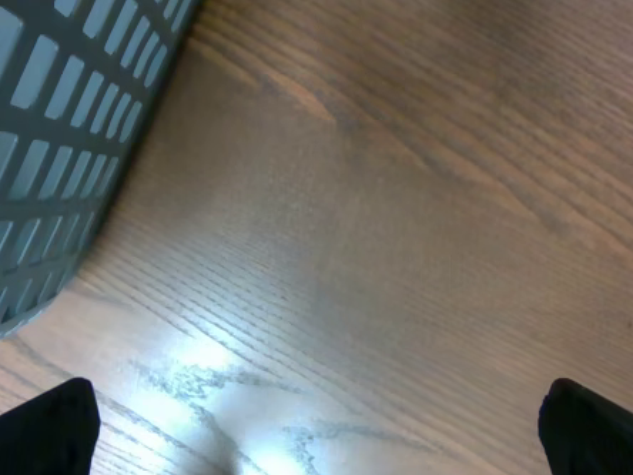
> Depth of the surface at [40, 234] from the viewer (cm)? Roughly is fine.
23 centimetres
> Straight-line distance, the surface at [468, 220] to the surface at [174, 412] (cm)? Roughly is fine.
26 centimetres
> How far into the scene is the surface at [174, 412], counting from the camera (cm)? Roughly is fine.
34 centimetres
